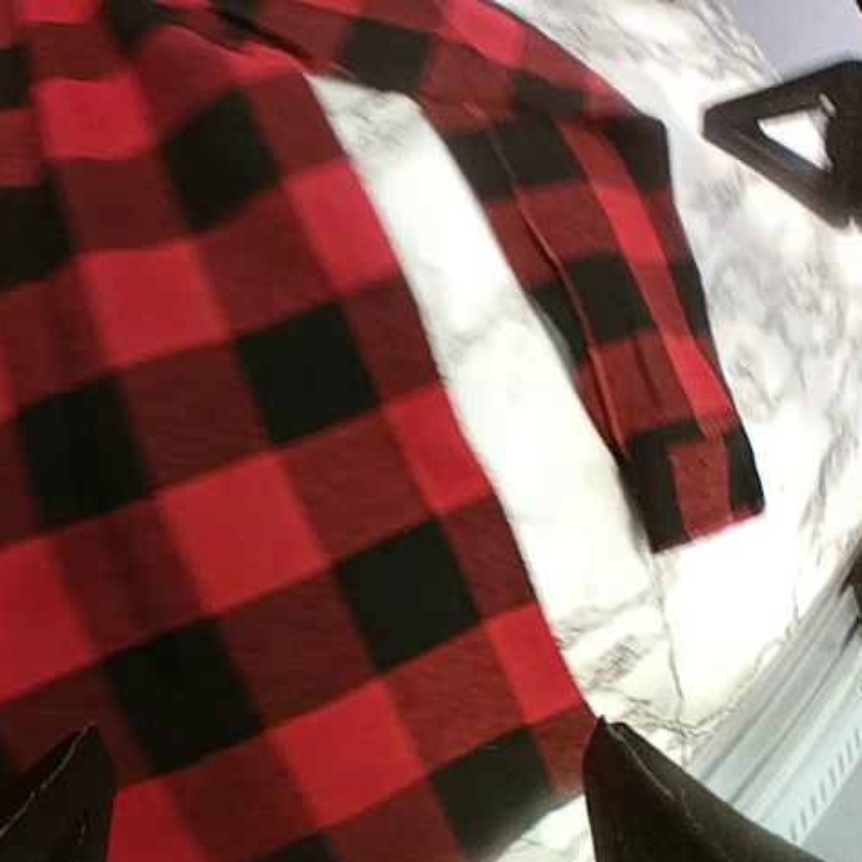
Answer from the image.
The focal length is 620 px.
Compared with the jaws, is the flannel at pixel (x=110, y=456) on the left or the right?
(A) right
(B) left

(B) left

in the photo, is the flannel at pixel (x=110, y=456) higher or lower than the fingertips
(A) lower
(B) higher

(B) higher

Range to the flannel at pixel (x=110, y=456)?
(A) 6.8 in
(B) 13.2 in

(A) 6.8 in

